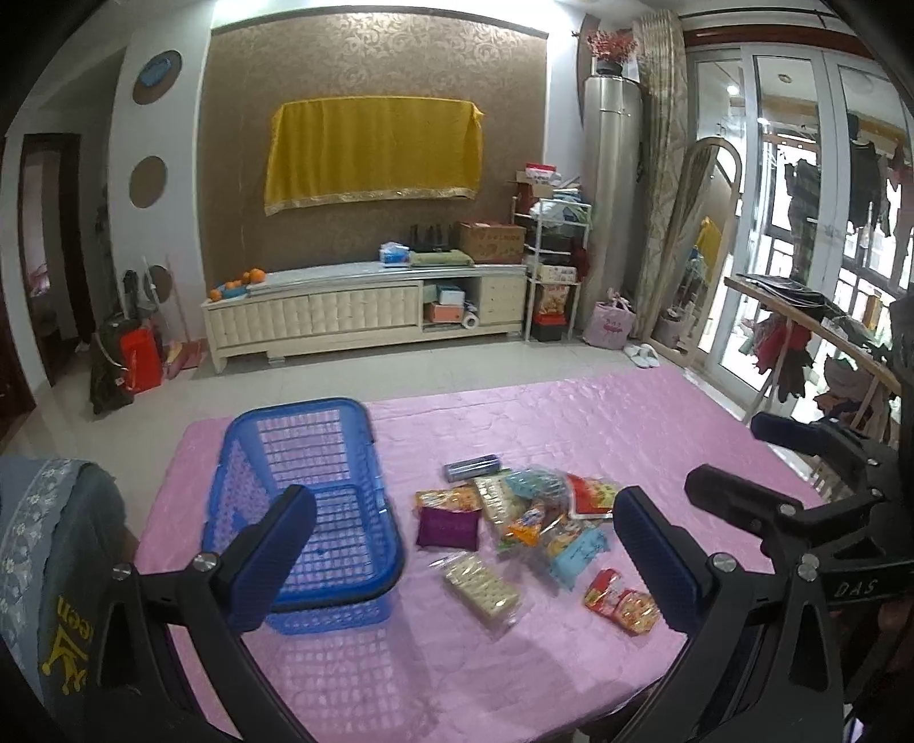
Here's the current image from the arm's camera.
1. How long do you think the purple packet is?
Approximately 7.0cm
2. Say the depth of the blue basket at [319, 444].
Approximately 41.3cm
